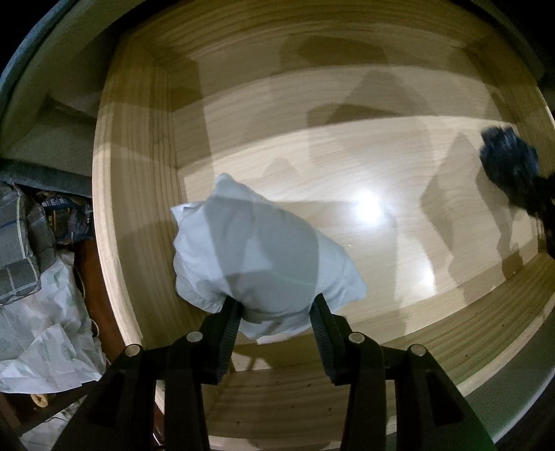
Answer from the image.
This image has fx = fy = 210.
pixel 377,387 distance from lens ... 0.047m
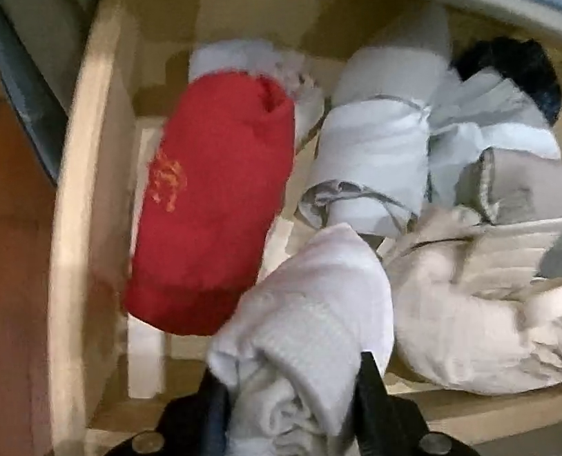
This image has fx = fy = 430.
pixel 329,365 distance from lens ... 0.097m
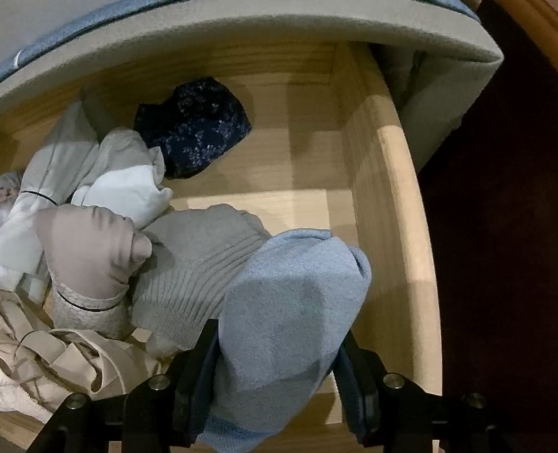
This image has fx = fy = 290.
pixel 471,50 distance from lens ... 0.083m
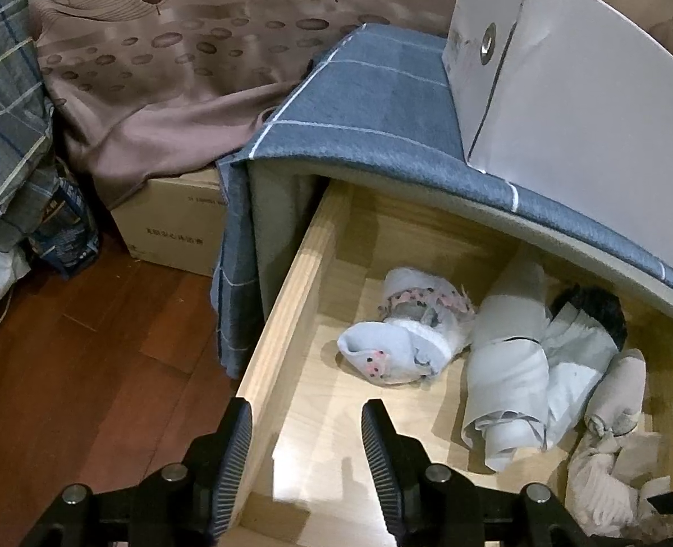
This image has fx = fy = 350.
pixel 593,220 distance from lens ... 0.153m
